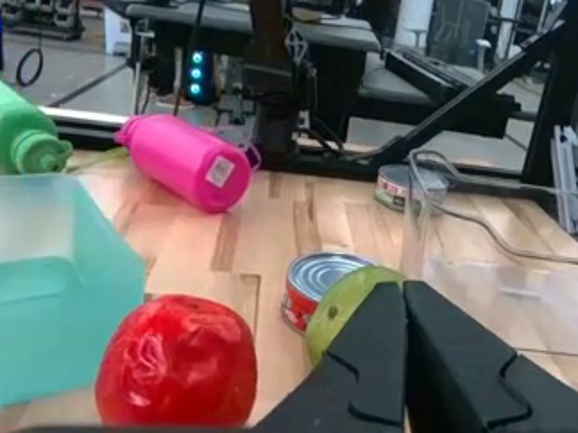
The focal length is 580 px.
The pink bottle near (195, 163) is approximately 3 in in width.
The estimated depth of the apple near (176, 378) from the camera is 11 in.
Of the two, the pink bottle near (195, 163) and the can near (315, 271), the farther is the pink bottle.
